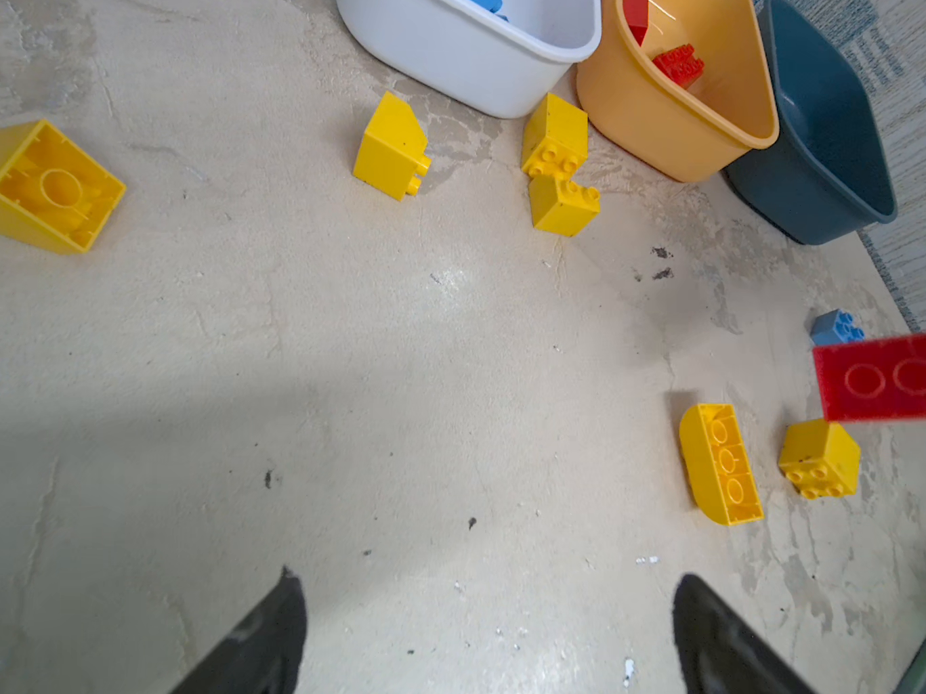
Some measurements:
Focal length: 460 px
Which lies at a greater distance from the gripper's fingertips, the square yellow brick at pixel (819,460) or the light blue lego at pixel (833,330)?
Answer:
the light blue lego
relative to the light blue lego at pixel (833,330), is the white tub at pixel (494,62) left or right in the picture?
Answer:
left
Is the white tub at pixel (494,62) supposed to come closer to the camera or go farther from the camera to get to the light blue lego at pixel (833,330)?
Answer:
farther
In the wrist camera image, which vertical direction is the white tub at pixel (494,62) from the square yellow brick at pixel (819,460)? Reply with down or up.
Answer:
up
